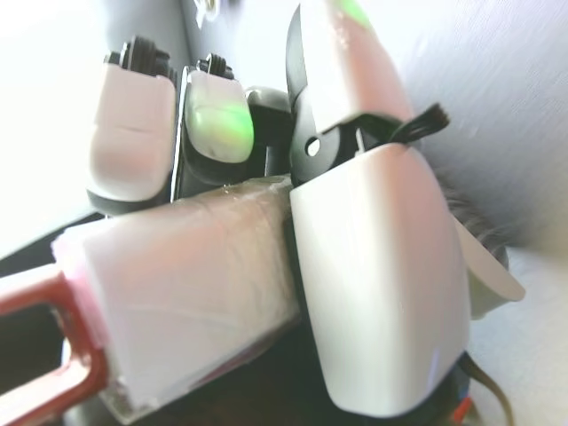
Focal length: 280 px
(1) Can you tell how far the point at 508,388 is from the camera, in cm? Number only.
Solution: 25.6
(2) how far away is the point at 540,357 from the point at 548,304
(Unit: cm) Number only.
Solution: 6.1
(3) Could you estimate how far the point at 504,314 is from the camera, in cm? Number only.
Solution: 21.4
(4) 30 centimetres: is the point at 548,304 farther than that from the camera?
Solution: No
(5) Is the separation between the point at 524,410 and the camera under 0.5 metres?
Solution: Yes
